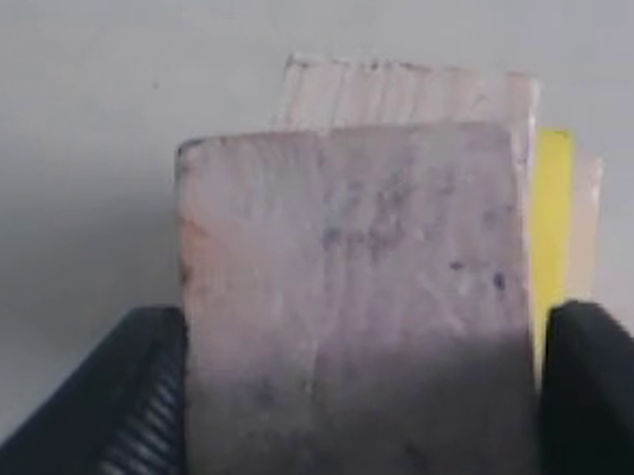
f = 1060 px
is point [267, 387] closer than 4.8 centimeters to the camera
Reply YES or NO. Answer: NO
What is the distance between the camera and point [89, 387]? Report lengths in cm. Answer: 10 centimeters
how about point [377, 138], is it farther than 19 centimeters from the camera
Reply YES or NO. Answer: NO
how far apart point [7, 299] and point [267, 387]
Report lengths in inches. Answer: 12 inches
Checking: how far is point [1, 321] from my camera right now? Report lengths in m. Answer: 0.41 meters
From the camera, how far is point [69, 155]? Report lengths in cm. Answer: 42 centimeters
